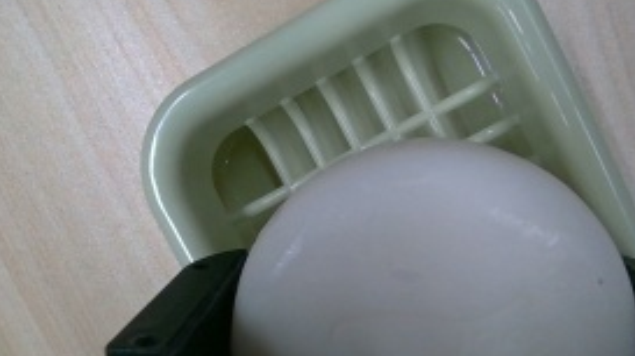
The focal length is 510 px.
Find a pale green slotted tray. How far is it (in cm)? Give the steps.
Pixel: (229, 105)
Endpoints: (156, 114), (589, 112)
Span in pixels = √((589 − 156)² + (114 − 112)²) = 433 px
Real span ≈ 8.2 cm
Distance = focal length × real span / span in pixels = 510 × 8.2 / 433 = 9.7 cm
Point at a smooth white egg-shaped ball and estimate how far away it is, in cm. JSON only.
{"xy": [433, 324], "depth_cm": 6.9}
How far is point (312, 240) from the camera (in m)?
0.070
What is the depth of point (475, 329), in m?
0.069
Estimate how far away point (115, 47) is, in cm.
12.9
